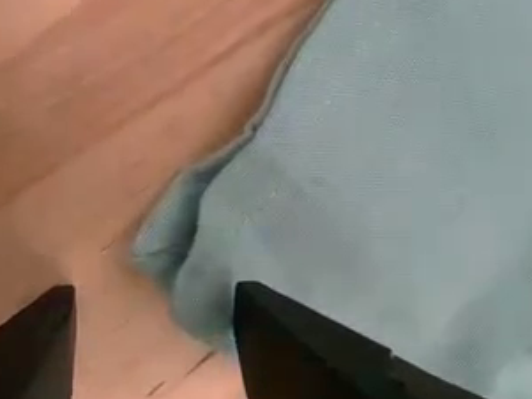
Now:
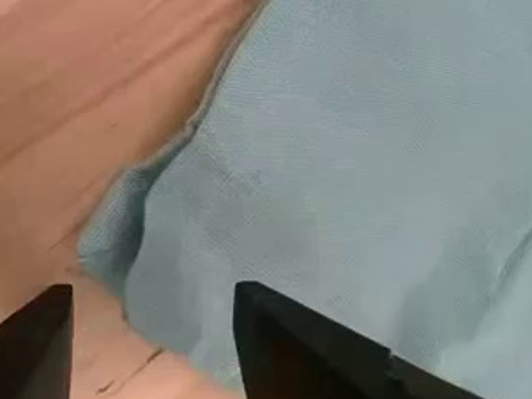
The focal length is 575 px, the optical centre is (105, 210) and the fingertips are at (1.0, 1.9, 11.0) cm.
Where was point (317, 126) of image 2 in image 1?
[377, 131]
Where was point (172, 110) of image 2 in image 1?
[234, 110]
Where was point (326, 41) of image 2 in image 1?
[391, 41]
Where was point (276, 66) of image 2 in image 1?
[338, 68]
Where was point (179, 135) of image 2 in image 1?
[238, 136]
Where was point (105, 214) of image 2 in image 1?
[160, 214]
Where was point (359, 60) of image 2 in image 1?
[424, 63]
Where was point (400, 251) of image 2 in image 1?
[458, 262]
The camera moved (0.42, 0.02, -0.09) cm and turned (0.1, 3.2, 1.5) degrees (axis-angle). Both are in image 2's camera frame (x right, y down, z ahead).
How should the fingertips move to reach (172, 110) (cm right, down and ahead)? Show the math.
Same point in image 1: (234, 110)
Lens distortion: small
Without the rotation = (234, 110) rotated by (-0.1, -3.2, -1.5) degrees = (198, 109)
Disparity in x = 198 − 172 = 26 px
Pixels from centre = 198 − 105 = 93 px
Depth = (focal length × move right − pixels from centre × move ahead) ÷ disparity = (575 × 0.42 − 93 × (-0.09)) ÷ 26 = (241.5 − (-8.37)) ÷ 26 = 249.87 ÷ 26 = 9.6 cm
Right of the camera = (x − centre x) × depth ÷ focal length = (172 − 105) × 9.6 ÷ 575 = 1.1 cm
Down from the camera = (y − centre y) × depth ÷ focal length = (110 − 210) × 9.6 ÷ 575 = -1.7 cm
Offset = (right, down, depth) − fingertips = (1.1, -1.7, 9.6) − (1.0, 1.9, 11.0) = (0.1, -3.6, -1.4) cm
Between the fingers? no
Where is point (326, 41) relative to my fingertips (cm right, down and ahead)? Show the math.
Same point in image 1: (391, 41)
Lens distortion: small
Without the rotation = (391, 41) rotated by (-0.1, -3.2, -1.5) degrees = (348, 40)
Disparity in x = 348 − 326 = 22 px
Pixels from centre = 348 − 105 = 243 px
Depth = (focal length × move right − pixels from centre × move ahead) ÷ disparity = (575 × 0.42 − 243 × (-0.09)) ÷ 22 = (241.5 − (-21.87)) ÷ 22 = 263.37 ÷ 22 = 12.0 cm
Right of the camera = (x − centre x) × depth ÷ focal length = (326 − 105) × 12.0 ÷ 575 = 4.6 cm
Down from the camera = (y − centre y) × depth ÷ focal length = (41 − 210) × 12.0 ÷ 575 = -3.5 cm
Offset = (right, down, depth) − fingertips = (4.6, -3.5, 12.0) − (1.0, 1.9, 11.0) = (3.6, -5.4, 1.0) cm
Between the fingers? no
